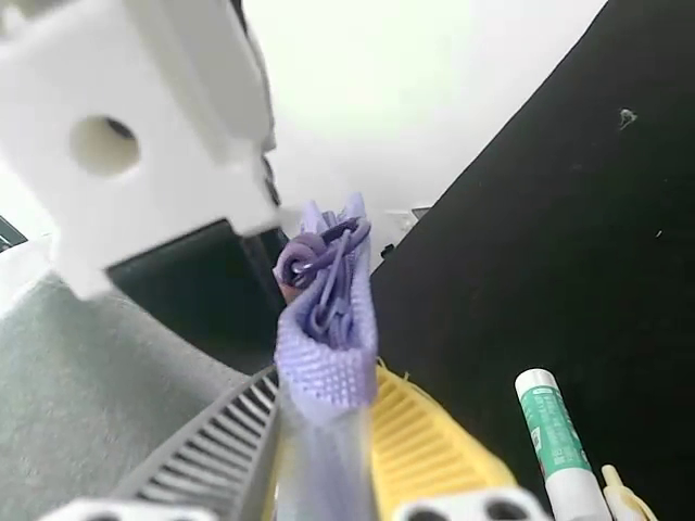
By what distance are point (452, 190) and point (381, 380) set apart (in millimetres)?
383

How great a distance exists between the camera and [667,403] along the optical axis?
21.4 centimetres

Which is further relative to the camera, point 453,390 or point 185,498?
point 453,390

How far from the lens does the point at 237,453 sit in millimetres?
111

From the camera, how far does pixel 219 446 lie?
112 millimetres

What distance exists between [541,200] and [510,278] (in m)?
0.080

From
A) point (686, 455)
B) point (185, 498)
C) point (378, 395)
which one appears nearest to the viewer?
point (185, 498)

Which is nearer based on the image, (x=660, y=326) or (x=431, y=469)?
(x=431, y=469)

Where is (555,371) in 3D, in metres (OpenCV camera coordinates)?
(0.117, 0.063, 0.265)

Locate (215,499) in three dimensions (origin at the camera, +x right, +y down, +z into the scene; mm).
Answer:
(-24, 49, 99)

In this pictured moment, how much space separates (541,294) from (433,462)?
228 mm

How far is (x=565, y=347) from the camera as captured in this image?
27.1cm

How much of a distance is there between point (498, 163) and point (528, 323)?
8.53 inches

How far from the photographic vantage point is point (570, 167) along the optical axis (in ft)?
1.270

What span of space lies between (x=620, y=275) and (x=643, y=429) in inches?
3.86

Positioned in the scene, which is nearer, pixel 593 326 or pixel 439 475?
pixel 439 475

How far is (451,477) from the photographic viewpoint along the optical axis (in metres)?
0.107

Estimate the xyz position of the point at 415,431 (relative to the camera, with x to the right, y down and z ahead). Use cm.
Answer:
(2.0, 4.4, 12.4)

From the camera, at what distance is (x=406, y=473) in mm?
112

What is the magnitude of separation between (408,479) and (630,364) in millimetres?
180

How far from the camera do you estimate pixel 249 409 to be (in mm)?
124

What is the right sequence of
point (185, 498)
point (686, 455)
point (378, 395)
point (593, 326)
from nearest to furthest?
1. point (185, 498)
2. point (378, 395)
3. point (686, 455)
4. point (593, 326)

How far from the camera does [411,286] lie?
41.9cm
